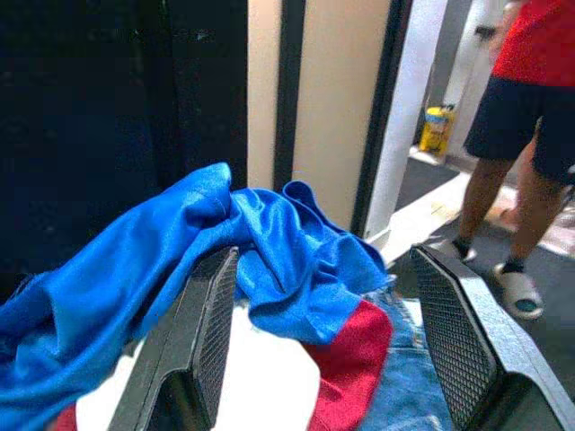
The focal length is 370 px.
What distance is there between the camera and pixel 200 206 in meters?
0.232

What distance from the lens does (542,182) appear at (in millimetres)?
1050

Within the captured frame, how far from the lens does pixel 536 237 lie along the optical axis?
1141 millimetres

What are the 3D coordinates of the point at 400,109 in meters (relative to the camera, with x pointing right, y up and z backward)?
(0.335, 0.300, -1.062)

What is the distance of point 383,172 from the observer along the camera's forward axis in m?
1.142

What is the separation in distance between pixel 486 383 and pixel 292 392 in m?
0.159

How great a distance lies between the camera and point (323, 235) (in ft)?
0.832

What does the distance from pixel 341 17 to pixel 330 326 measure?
773 mm

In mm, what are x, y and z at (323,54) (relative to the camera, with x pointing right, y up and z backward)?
(84, 360, -820)

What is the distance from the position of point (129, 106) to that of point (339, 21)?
64.7 cm

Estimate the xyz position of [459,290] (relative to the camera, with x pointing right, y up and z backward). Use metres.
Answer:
(0.040, -0.019, -0.083)

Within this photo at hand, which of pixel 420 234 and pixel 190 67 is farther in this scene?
pixel 420 234

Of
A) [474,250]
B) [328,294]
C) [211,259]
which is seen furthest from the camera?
[474,250]

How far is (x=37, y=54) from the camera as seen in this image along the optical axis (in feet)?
0.844

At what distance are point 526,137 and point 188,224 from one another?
112.5 centimetres

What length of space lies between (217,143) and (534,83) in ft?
3.077

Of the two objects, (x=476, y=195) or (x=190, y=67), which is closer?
(x=190, y=67)

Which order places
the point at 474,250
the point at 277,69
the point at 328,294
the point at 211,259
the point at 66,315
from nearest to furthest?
the point at 211,259 → the point at 66,315 → the point at 328,294 → the point at 277,69 → the point at 474,250

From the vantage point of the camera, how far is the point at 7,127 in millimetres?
259

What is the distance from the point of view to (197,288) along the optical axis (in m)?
0.084

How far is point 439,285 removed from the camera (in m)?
0.091

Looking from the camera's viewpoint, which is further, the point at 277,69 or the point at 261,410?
the point at 277,69

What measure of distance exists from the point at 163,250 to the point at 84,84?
0.173 m
